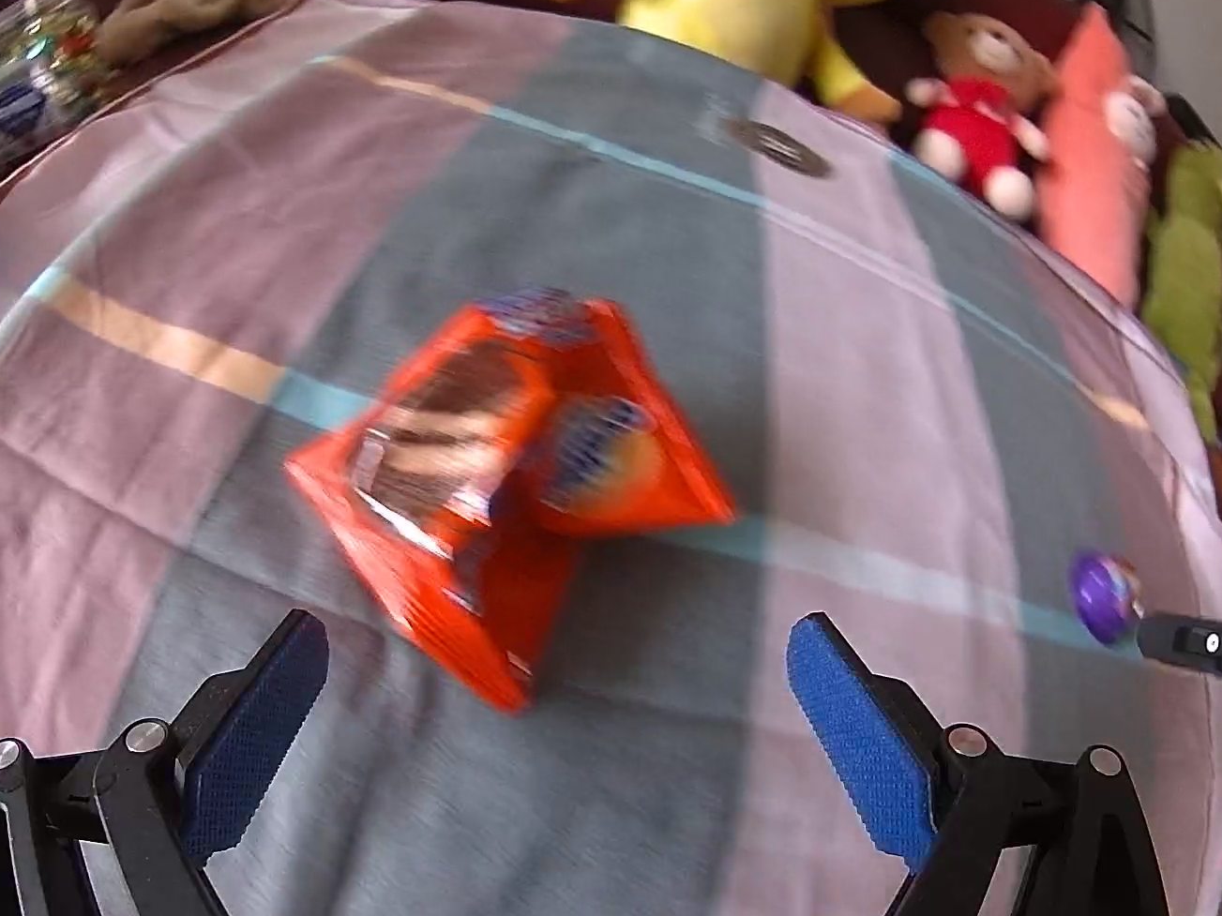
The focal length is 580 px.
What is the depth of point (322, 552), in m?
0.14
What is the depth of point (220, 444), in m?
0.15
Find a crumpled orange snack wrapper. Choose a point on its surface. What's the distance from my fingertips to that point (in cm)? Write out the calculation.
Where the fingertips would meet: pixel (552, 613), depth ~ 13.1 cm
Crumpled orange snack wrapper: pixel (509, 481), depth ~ 12.5 cm
Forward = object depth - fingertip depth = 12.5 - 13.1 = -0.6 cm
Right of the fingertips ~ -0.9 cm
Down from the fingertips ~ -3.1 cm
Straight-line distance = sqrt(forward**2 + right**2 + down**2) = sqrt((-0.6)**2 + (-0.9)**2 + (-3.1)**2) = 3.3 cm
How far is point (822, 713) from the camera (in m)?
0.09
